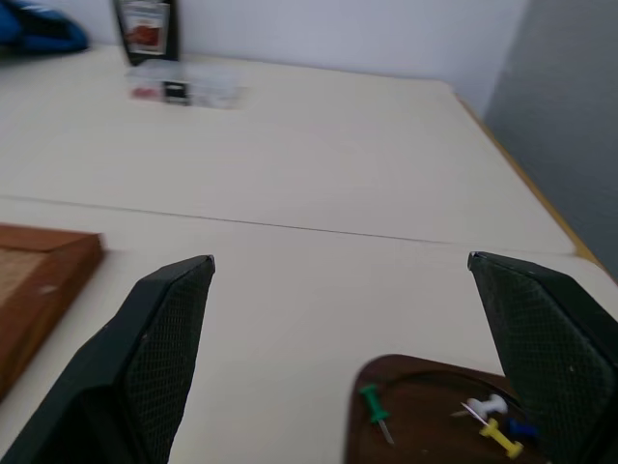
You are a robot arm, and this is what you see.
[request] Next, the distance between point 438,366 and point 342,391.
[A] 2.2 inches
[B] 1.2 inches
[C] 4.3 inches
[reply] [A] 2.2 inches
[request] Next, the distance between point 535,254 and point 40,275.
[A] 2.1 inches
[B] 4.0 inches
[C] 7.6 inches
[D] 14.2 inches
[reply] [D] 14.2 inches
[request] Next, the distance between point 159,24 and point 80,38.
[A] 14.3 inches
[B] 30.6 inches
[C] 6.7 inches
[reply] [C] 6.7 inches
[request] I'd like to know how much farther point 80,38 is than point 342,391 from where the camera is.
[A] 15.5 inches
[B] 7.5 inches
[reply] [A] 15.5 inches
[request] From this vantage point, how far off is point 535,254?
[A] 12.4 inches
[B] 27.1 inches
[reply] [A] 12.4 inches
